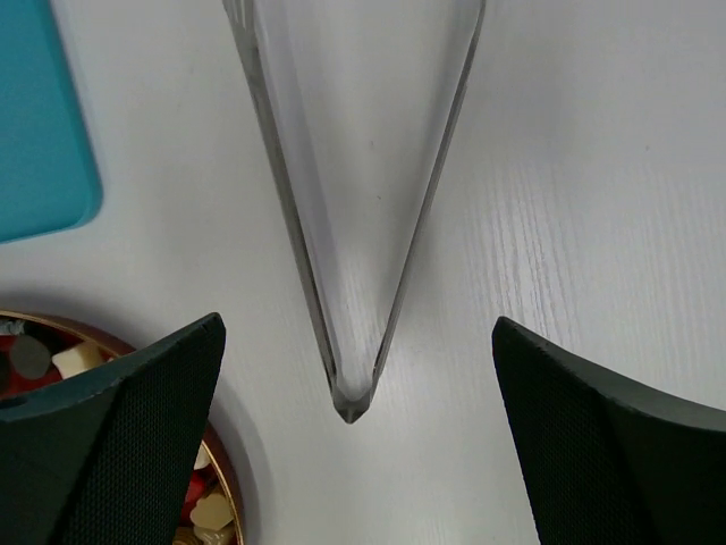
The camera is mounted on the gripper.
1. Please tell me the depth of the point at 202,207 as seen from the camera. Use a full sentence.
The point at 202,207 has a depth from the camera of 260 millimeters.
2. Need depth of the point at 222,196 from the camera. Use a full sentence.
The point at 222,196 sits 258 millimeters from the camera.
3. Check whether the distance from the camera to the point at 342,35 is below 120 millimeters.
No
